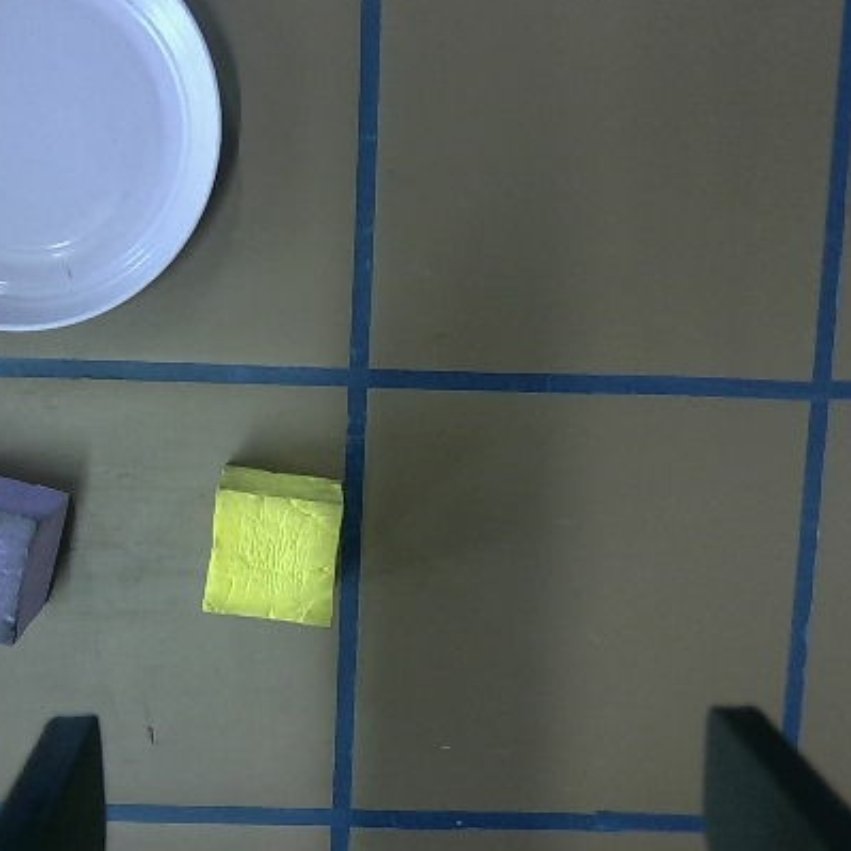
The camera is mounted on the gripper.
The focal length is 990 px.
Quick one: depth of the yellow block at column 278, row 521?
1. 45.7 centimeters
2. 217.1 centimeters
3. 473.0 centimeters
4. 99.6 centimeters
1
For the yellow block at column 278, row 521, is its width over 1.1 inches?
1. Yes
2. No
1
